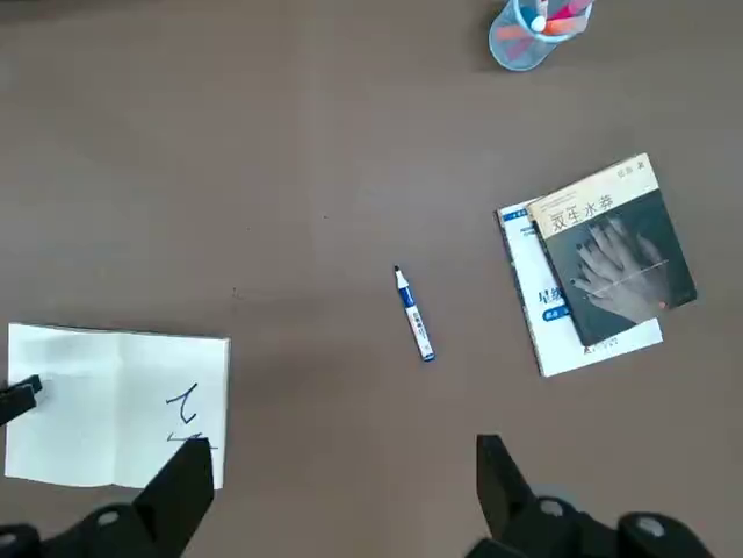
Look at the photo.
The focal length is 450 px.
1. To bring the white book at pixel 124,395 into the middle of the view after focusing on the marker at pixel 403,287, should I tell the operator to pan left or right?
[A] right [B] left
B
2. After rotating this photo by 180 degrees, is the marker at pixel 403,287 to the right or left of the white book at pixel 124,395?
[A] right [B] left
B
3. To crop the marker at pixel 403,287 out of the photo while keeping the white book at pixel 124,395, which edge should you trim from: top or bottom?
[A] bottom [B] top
B
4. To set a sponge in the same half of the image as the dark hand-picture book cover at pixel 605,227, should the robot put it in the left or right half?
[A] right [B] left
A
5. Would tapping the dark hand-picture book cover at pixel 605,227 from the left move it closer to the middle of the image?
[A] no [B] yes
A
